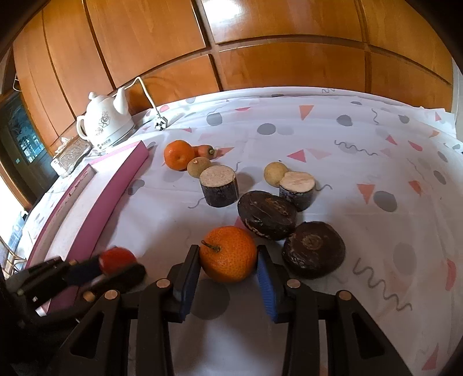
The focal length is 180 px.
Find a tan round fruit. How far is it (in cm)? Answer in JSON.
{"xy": [275, 170], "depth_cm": 16.6}
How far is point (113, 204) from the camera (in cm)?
20.2
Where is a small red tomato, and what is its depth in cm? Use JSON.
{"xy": [115, 259], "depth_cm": 10.5}
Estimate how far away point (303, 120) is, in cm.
25.2
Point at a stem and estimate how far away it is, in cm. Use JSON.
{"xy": [216, 248], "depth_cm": 10.4}
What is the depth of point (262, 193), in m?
0.139
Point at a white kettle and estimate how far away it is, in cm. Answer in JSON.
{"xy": [106, 119], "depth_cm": 36.4}
